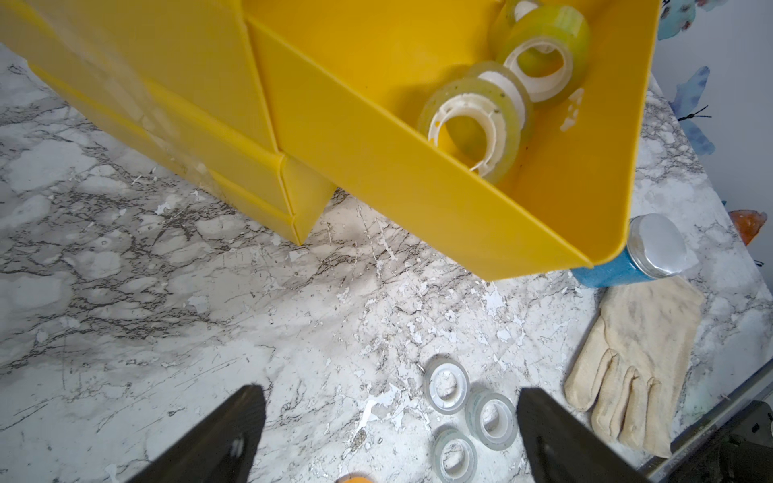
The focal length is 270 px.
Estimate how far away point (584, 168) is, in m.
0.11
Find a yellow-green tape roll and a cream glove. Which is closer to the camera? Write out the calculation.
Yellow-green tape roll: pixel (468, 98), depth ≈ 12.4 cm
Cream glove: pixel (629, 368), depth ≈ 31.3 cm
Compare the depths: 12.4 < 31.3
Closer: yellow-green tape roll
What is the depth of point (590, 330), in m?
0.32
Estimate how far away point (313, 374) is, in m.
0.24
